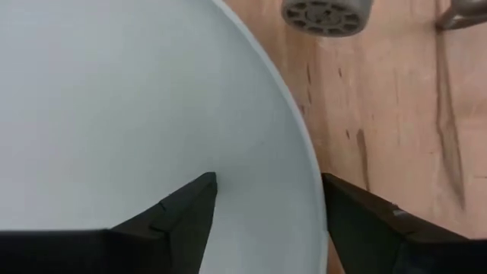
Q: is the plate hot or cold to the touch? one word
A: unknown
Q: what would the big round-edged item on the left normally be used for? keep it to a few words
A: serving or holding food
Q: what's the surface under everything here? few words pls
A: a light brown wooden surface
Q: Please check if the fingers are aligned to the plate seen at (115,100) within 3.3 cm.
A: nope
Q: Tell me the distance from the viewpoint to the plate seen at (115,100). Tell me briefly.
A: Along the camera's viewing axis, the plate seen at (115,100) is 11.0 cm out.
